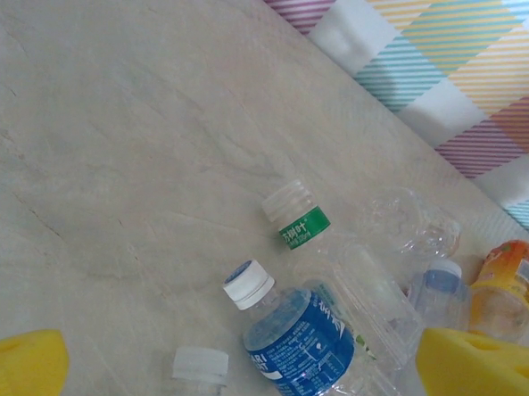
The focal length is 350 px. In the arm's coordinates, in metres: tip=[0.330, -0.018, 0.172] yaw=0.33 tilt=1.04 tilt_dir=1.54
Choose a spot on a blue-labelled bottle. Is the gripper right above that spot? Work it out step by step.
Blue-labelled bottle: pixel (301, 342)
Going straight down, the gripper lands at: (109, 376)
Gap right in the image ≈ 0.097 m
Gap up in the image ≈ 0.018 m
Image right, in the arm's axes = (cos(yaw), sin(yaw)) = (cos(0.33), sin(0.33)) = (0.946, 0.324)
Image up, in the arm's axes = (-sin(yaw), cos(yaw)) = (-0.324, 0.946)
Move = gap right * image right + gap up * image up = 0.097 * (0.946, 0.324) + 0.018 * (-0.324, 0.946) = (0.086, 0.048) m
Target = tip + move = (0.330, -0.018) + (0.086, 0.048) = (0.416, 0.030) m
Length of the move = sqrt(0.086^2 + 0.048^2) = 0.098 m
Lined up (within 0.02 m)? 0.098 >= 0.02, so no
